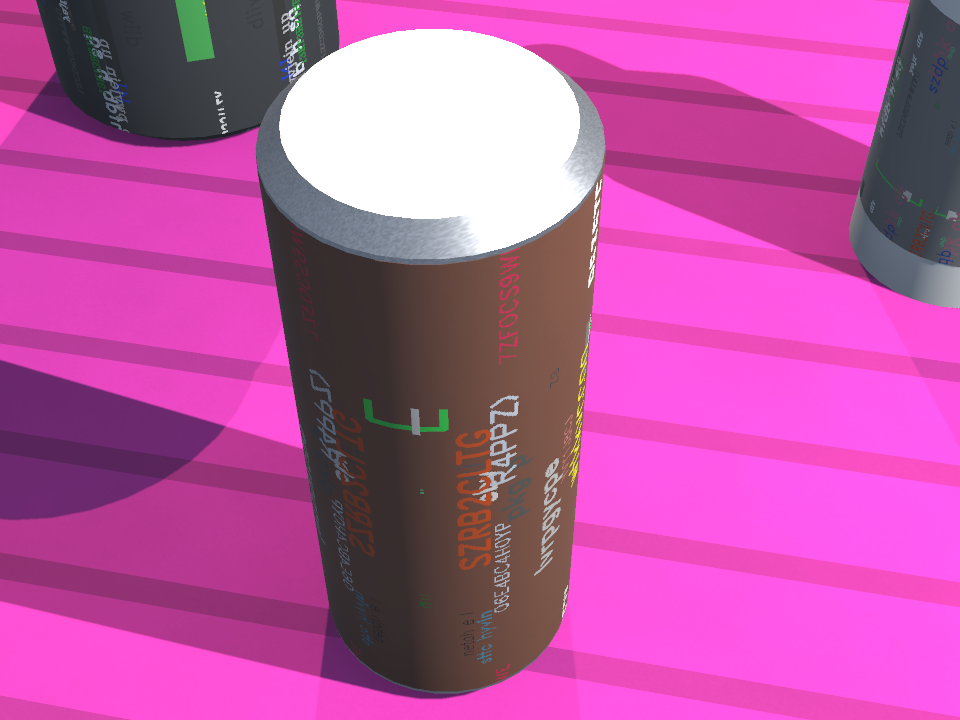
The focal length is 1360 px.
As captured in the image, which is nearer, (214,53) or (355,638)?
(355,638)

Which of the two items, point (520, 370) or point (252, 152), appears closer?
point (520, 370)

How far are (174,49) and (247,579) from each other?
0.157 metres

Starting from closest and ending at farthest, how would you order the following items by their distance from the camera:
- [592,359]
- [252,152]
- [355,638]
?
[355,638] → [592,359] → [252,152]

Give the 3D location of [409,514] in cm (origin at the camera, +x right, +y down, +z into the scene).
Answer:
(-1.2, 2.7, 23.5)

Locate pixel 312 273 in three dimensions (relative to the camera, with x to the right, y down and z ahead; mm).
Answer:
(-25, -13, 199)

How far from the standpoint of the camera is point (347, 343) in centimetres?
20.6

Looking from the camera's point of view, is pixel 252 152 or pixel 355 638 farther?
pixel 252 152

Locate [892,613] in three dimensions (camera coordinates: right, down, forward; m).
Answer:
(0.091, 0.056, 0.300)

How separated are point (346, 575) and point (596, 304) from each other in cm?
12.8

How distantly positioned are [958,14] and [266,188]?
18.3cm

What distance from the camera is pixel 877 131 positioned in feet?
1.157

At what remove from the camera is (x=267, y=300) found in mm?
364

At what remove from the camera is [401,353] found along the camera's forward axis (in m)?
0.204

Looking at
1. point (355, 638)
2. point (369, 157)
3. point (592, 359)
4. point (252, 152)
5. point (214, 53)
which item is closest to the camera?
point (369, 157)

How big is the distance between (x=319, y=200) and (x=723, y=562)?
0.156 m

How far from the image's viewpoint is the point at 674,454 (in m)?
0.329

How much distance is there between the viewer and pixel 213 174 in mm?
399

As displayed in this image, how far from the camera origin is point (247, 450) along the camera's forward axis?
1.085 ft

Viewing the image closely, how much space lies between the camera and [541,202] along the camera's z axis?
193mm

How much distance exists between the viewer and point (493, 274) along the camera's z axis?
7.60 inches

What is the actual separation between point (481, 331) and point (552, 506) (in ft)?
0.193

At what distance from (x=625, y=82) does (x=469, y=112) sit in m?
0.234
